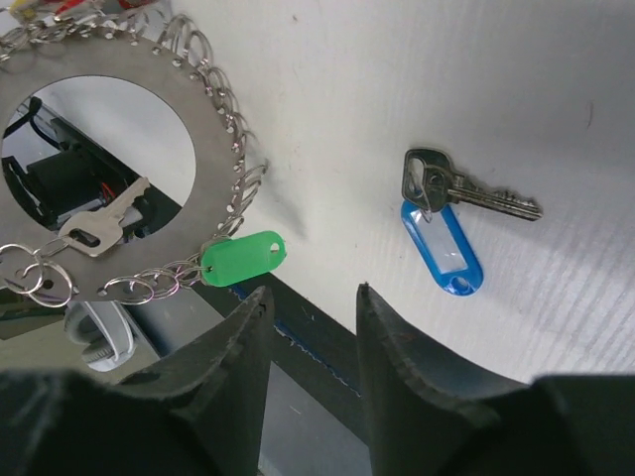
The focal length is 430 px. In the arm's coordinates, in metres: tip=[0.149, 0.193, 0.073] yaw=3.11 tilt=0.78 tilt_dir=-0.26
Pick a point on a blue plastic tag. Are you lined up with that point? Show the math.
Blue plastic tag: pixel (439, 237)
Spot straight below the gripper: (403, 224)
Error right in the image ≈ 0.015 m
Error up in the image ≈ 0.000 m
Image right, in the arm's axes = (cos(yaw), sin(yaw)) = (cos(3.11), sin(3.11)) = (-1.000, 0.032)
Image up, in the arm's axes = (-sin(yaw), cos(yaw)) = (-0.032, -1.000)
Move = error right · image right + error up · image up = 0.015 · (-1.000, 0.032) + 0.000 · (-0.032, -1.000) = (-0.015, 0.000) m
New position = tip + move = (0.149, 0.193) + (-0.015, 0.000) = (0.134, 0.193) m
Distance to move = √((-0.015)² + 0.000²) = 0.015 m
Lined up (within 0.02 m)? 0.015 < 0.02, so yes
